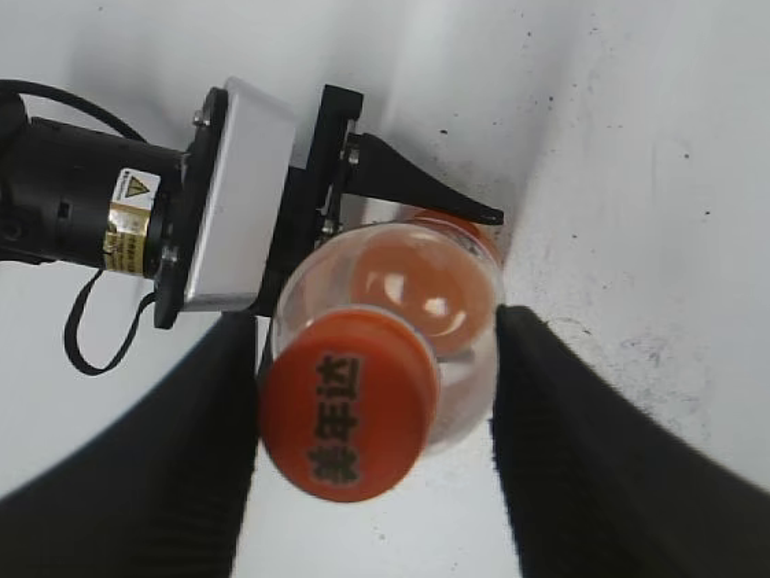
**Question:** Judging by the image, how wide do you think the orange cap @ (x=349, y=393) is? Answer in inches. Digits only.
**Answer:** 1.3

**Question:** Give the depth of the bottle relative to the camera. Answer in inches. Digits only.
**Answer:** 4.5

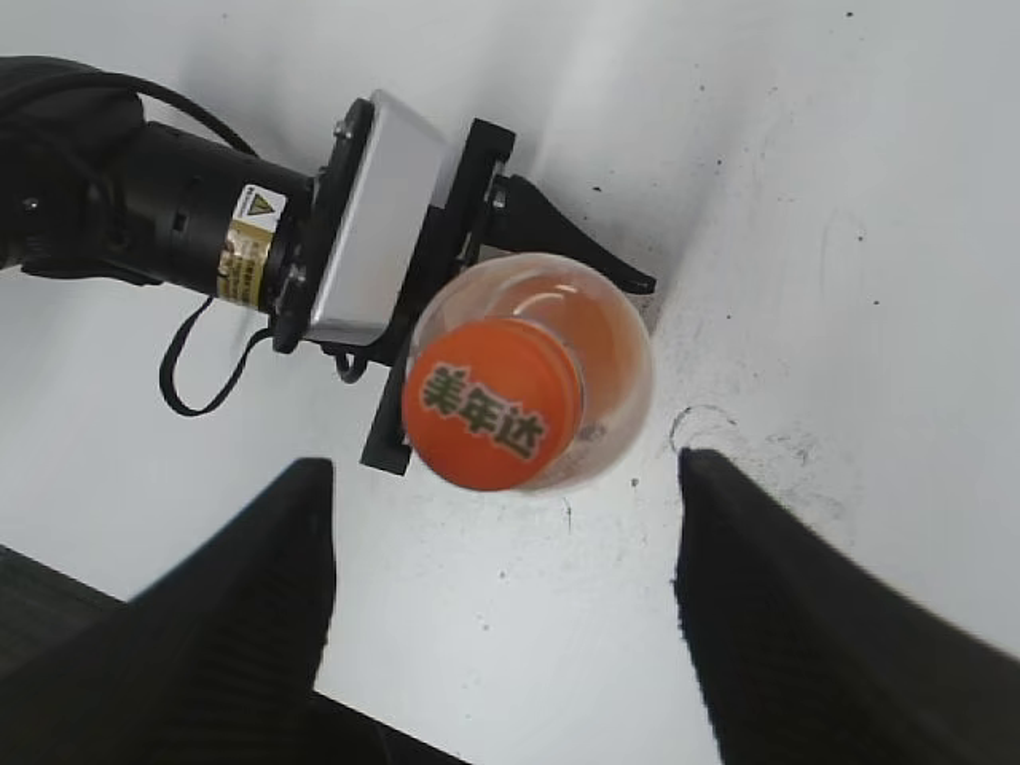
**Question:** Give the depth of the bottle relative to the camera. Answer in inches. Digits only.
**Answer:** 5.4

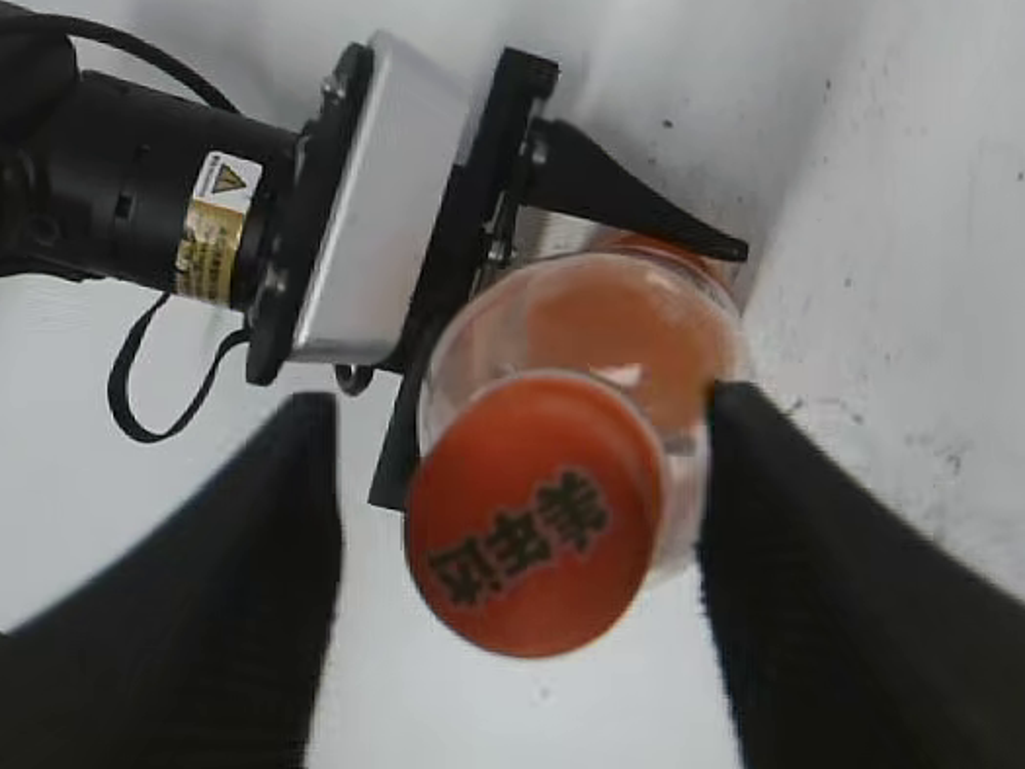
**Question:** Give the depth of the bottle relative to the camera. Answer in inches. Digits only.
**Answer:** 4.6

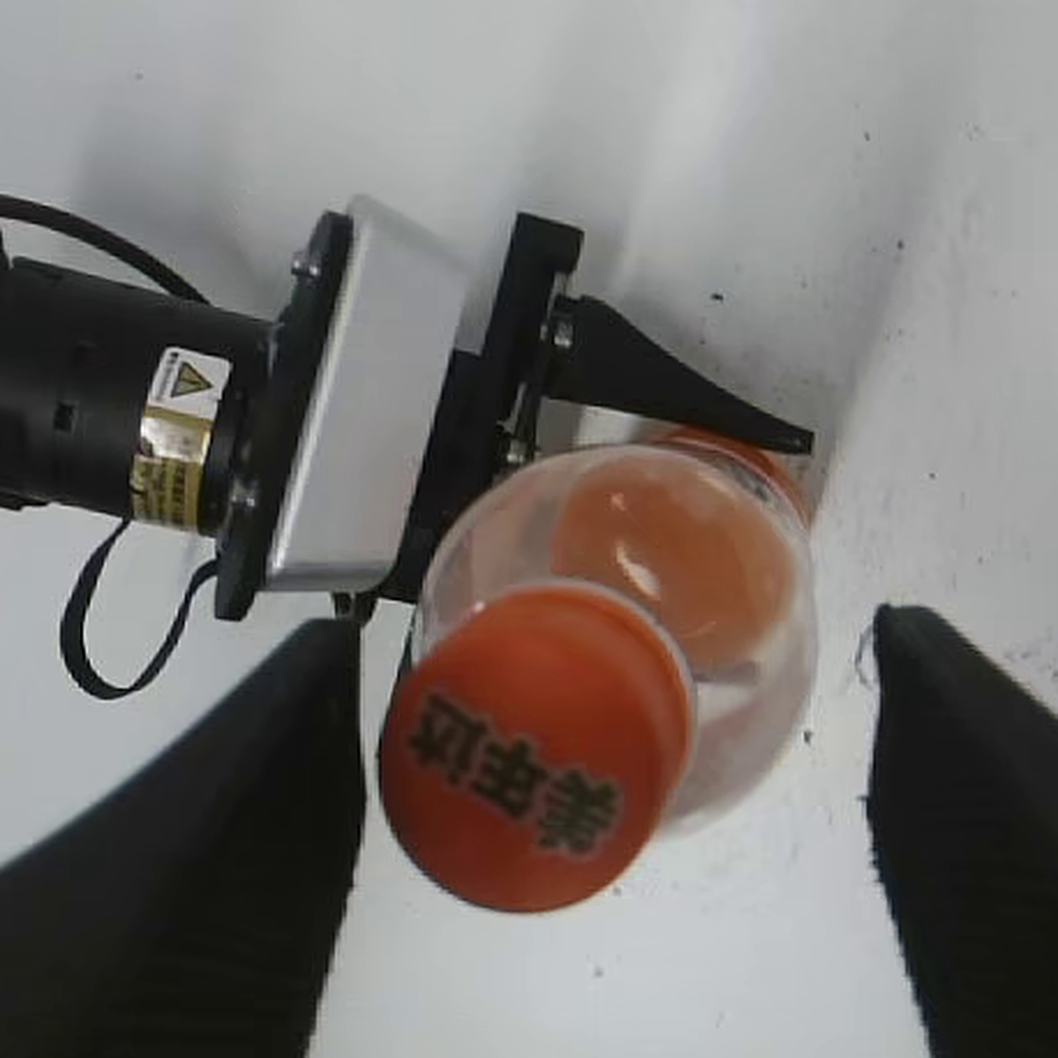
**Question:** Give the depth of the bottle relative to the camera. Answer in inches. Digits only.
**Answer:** 4.7

